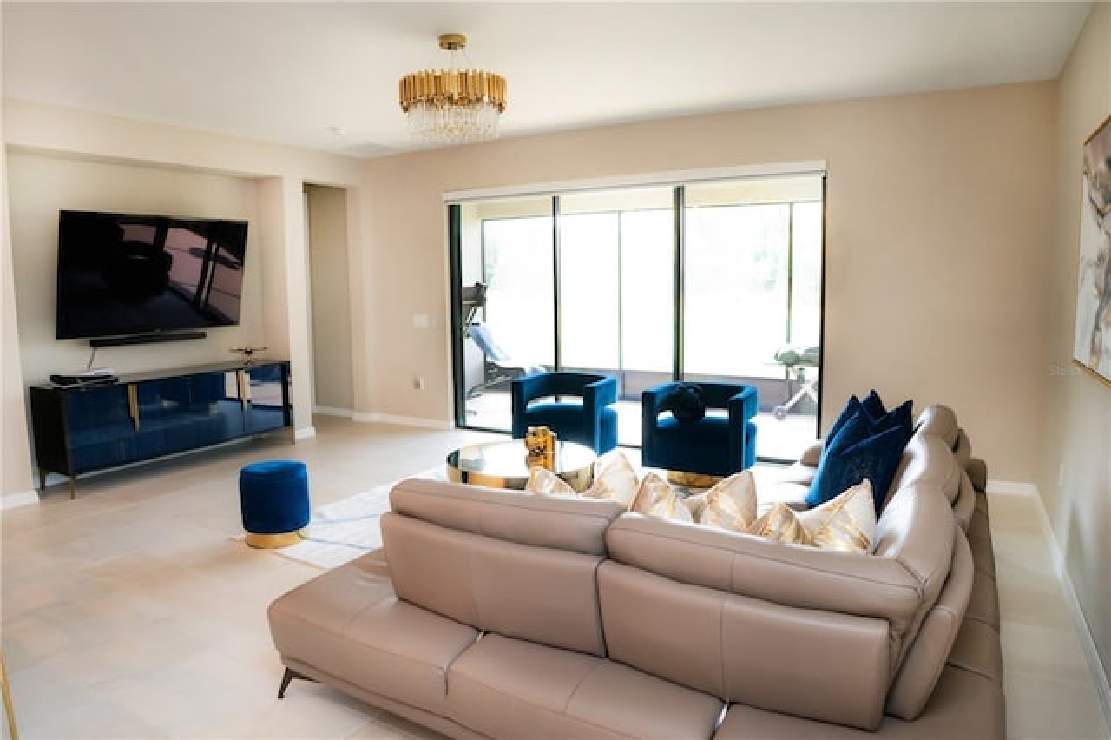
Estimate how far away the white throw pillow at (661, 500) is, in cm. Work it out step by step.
Opposite edges: (635, 495), (693, 518)
Actual span: about 18.8 cm
Apparent span = sqrt((693 - 635)^2 + (518 - 495)^2) = 62 px
Focal length: about 720 px
Distance from the camera = focal length * actual span / apparent span = 720 * 18.8 / 62 = 218.3 cm
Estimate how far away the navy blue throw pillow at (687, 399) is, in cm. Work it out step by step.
Opposite edges: (664, 402), (705, 402)
Actual span: about 30.0 cm
Apparent span = 705 - 664 = 41 px
Distance from the camera = focal length * actual span / apparent span = 720 * 30.0 / 41 = 526.8 cm
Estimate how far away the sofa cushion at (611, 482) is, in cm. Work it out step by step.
Opposite edges: (621, 450), (600, 499)
Actual span: about 18.0 cm
Apparent span = sqrt((621 - 600)^2 + (499 - 450)^2) = 53 px
Distance from the camera = focal length * actual span / apparent span = 720 * 18.0 / 53 = 244.5 cm
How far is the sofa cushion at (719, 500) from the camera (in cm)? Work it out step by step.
Opposite edges: (686, 501), (758, 501)
Actual span: about 21.6 cm
Apparent span = 758 - 686 = 72 px
Distance from the camera = focal length * actual span / apparent span = 720 * 21.6 / 72 = 216.0 cm
